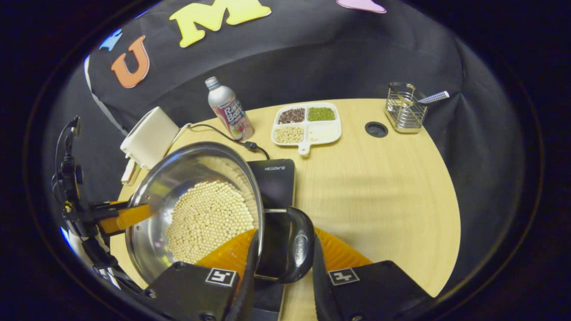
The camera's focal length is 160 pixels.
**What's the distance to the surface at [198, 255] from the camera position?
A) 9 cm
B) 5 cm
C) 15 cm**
C)

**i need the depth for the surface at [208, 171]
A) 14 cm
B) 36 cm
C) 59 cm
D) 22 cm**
D)

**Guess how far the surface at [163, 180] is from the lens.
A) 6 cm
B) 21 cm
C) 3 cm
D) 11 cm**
B)

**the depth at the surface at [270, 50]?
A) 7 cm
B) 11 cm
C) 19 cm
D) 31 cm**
D)

